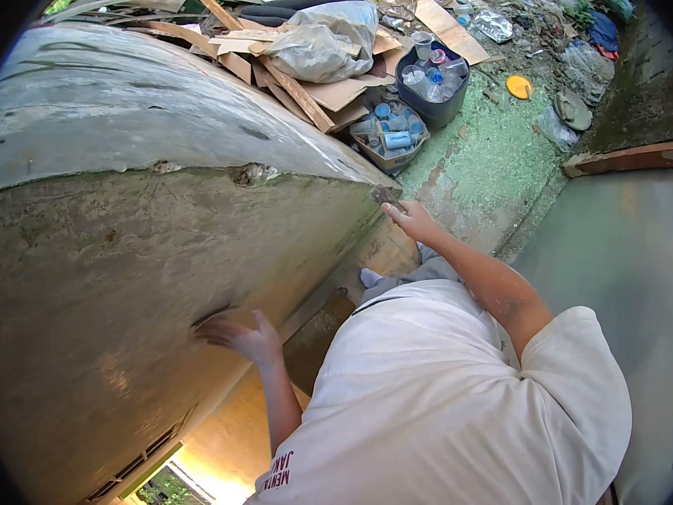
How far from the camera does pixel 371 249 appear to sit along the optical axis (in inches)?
55.62

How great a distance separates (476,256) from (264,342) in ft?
1.31

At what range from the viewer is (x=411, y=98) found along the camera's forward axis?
98.3cm

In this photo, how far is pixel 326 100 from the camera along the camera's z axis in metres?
0.86

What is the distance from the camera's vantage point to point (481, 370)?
20.0 centimetres

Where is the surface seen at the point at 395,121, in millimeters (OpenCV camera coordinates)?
(264, -604, 1059)

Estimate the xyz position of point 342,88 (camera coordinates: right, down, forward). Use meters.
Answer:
(0.019, -0.654, 0.879)

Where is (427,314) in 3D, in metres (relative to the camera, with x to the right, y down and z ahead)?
(0.127, 0.086, 0.338)

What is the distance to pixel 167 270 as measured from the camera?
0.21 metres

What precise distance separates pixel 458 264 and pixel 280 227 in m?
0.31

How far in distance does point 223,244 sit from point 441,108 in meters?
1.10

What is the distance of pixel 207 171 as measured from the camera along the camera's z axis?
16.5 centimetres

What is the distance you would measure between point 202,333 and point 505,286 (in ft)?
1.62

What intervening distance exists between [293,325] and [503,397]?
2.05 m

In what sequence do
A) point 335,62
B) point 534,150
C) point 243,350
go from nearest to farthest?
point 243,350
point 335,62
point 534,150

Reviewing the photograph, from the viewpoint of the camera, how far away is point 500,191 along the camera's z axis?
3.611 feet

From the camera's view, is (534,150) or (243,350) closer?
(243,350)

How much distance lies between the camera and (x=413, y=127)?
1037 millimetres

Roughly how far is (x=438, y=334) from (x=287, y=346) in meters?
1.16

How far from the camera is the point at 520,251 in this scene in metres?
1.07

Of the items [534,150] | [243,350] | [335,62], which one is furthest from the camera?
[534,150]
